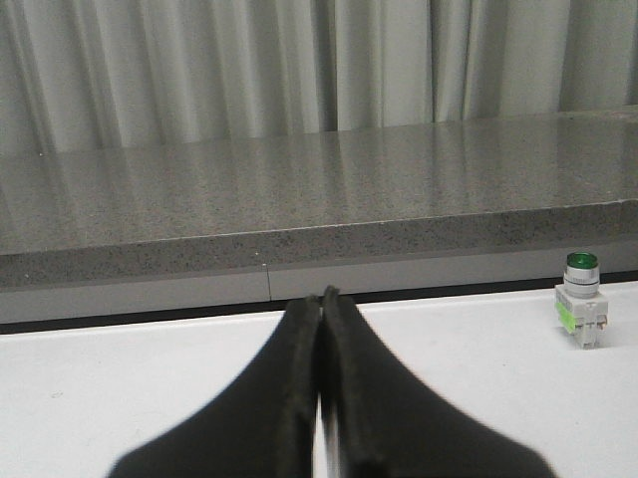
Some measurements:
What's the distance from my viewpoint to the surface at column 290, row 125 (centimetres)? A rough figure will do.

The depth is 115 cm.

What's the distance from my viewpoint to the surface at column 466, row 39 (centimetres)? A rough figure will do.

The depth is 106 cm.

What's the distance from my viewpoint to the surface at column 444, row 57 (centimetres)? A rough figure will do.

The depth is 107 cm.

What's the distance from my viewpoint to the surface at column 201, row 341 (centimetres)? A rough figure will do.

The depth is 51 cm.

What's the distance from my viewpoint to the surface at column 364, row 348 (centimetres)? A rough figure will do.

The depth is 9 cm.

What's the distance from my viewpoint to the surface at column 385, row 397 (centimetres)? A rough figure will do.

The depth is 7 cm.

